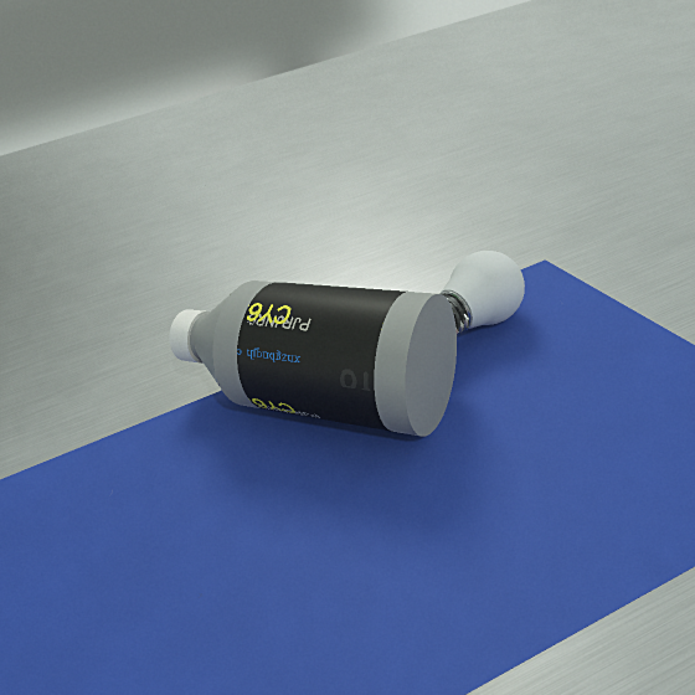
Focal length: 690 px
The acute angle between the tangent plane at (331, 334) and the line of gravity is 53°.
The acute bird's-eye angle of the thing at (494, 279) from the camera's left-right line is 42°.
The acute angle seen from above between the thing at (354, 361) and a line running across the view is 26°.
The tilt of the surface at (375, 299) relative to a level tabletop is 3°.
